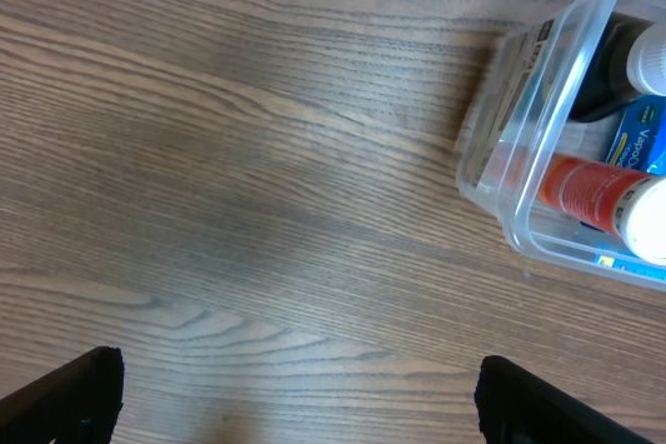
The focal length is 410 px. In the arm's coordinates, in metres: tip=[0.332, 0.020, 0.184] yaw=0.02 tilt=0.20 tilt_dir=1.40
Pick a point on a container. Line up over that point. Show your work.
Container: pixel (517, 130)
Where the gripper would land: (287, 203)
Gap right in the image ≈ 0.112 m
Gap up in the image ≈ 0.052 m
Image right, in the arm's axes = (cos(yaw), sin(yaw)) = (cos(0.02), sin(0.02)) = (1.000, 0.020)
Image up, in the arm's axes = (-sin(yaw), cos(yaw)) = (-0.020, 1.000)
Move = gap right · image right + gap up · image up = 0.112 · (1.000, 0.020) + 0.052 · (-0.020, 1.000) = (0.111, 0.054) m
Goal = tip + move = (0.332, 0.020) + (0.111, 0.054) = (0.443, 0.074) m
Distance to move = √(0.111² + 0.054²) = 0.123 m
Lined up before the move (within 0.02 m)? 0.123 ≥ 0.02, so no
